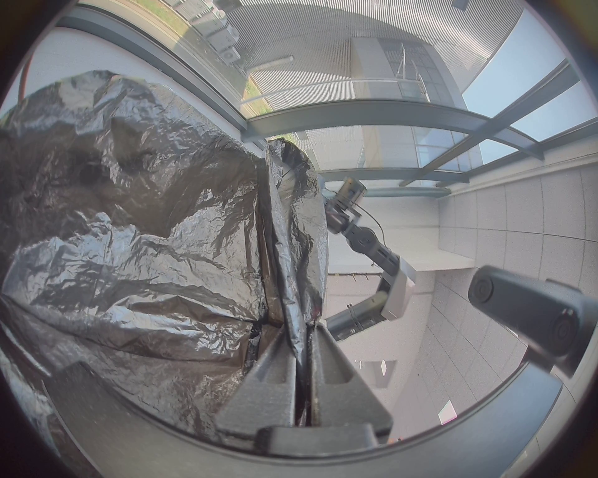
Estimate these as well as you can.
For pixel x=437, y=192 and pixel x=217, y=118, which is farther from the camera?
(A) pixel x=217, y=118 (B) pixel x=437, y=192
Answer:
B
